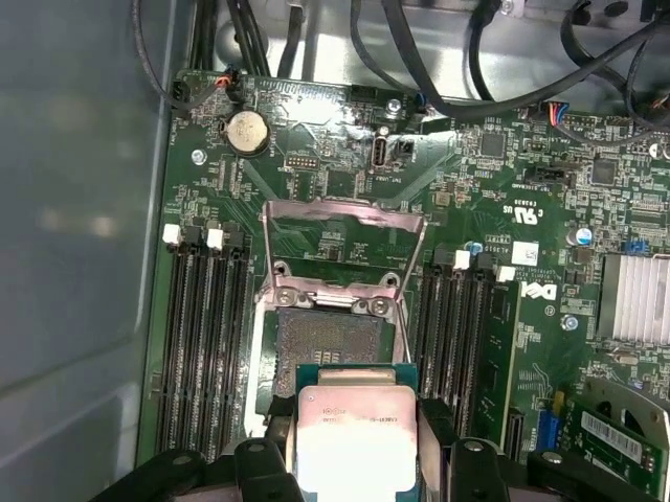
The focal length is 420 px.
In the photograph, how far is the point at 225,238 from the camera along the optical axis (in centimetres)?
20.1

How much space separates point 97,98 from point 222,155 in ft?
0.216

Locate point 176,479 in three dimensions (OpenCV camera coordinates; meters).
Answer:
(-0.035, 0.050, 0.092)

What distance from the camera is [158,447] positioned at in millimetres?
209

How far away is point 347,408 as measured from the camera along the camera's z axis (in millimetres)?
144

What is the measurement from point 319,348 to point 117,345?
0.093m

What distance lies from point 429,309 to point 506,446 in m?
0.076

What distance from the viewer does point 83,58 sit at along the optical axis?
141 millimetres

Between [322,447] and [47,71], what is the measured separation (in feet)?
0.491

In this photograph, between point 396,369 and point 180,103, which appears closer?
point 396,369

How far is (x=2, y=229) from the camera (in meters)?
0.114

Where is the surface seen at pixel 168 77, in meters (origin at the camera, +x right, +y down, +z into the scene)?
(-0.082, -0.088, 0.203)

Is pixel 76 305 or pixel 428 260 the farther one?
pixel 428 260

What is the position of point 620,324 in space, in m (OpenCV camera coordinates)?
(0.140, 0.034, 0.201)

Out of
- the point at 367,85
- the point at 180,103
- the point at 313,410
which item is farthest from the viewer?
the point at 367,85

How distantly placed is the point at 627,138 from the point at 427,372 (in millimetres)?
158

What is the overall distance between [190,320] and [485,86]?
19.2 centimetres

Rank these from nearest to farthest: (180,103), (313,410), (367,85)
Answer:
(313,410) < (180,103) < (367,85)

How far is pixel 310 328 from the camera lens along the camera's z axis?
0.206 meters

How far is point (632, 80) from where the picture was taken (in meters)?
0.203

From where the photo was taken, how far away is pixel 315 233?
0.689ft

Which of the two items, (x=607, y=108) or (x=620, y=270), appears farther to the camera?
(x=607, y=108)

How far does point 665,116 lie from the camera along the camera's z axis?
203mm
